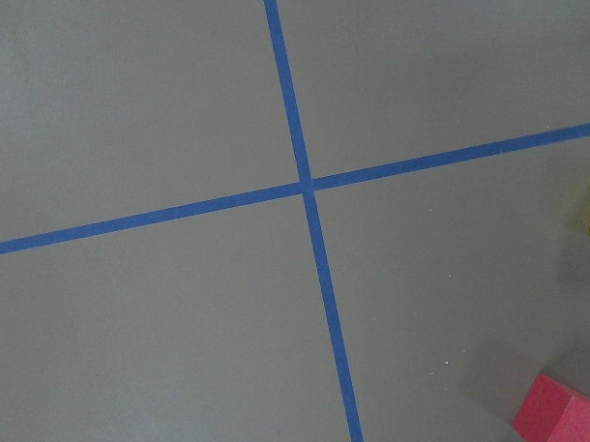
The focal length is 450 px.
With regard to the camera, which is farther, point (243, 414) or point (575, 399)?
point (243, 414)

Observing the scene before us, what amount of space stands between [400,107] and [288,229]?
13.5cm

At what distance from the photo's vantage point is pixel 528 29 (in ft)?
1.19

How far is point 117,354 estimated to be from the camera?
37.8 cm

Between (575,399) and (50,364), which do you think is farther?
(50,364)

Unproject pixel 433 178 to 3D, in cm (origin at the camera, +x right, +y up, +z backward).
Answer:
(11.3, 3.5, -36.8)

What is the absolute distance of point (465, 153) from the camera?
1.203 feet

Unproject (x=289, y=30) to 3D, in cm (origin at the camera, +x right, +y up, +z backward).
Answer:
(-0.4, 15.6, -36.9)

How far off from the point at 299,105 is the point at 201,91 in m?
0.08

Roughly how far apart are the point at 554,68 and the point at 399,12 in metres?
0.13

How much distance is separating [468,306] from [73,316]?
0.33m

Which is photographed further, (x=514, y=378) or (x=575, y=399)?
(x=514, y=378)

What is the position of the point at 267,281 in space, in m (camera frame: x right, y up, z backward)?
(-0.023, -0.051, -0.374)

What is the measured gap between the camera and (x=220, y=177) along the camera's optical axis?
1.224 feet

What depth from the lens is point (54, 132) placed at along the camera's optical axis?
1.235 ft

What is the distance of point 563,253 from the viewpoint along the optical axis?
0.36 m

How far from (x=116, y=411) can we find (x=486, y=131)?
388 mm

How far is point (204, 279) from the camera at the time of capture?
0.38m

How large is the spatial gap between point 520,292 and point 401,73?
0.20 meters

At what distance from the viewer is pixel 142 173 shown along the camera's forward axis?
375mm

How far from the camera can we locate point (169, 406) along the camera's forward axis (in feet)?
1.24
